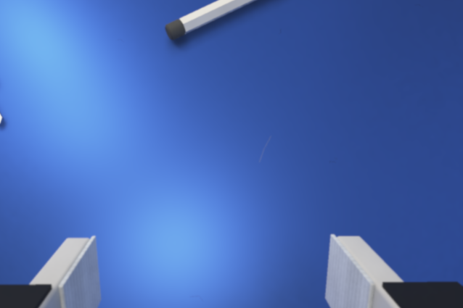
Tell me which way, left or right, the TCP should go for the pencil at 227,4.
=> I'd say right.
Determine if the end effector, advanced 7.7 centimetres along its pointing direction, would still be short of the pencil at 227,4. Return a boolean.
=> True
